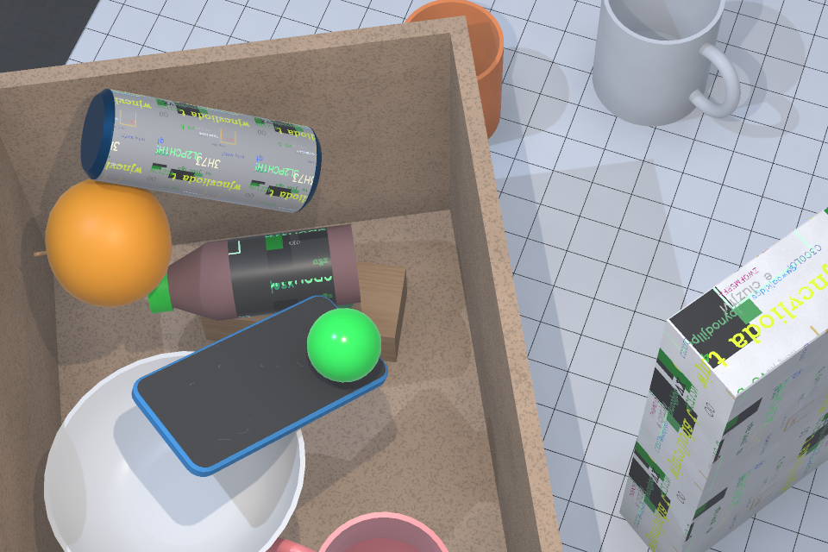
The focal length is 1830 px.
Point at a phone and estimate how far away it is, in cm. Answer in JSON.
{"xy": [245, 391], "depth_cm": 103.8}
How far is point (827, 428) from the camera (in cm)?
111.4
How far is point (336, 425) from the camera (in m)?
1.21
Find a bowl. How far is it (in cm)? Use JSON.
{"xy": [149, 488], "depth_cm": 107.7}
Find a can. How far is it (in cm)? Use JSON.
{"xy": [199, 152], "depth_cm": 105.2}
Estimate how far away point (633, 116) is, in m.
1.31
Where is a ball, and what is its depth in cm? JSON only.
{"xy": [344, 345], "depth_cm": 103.1}
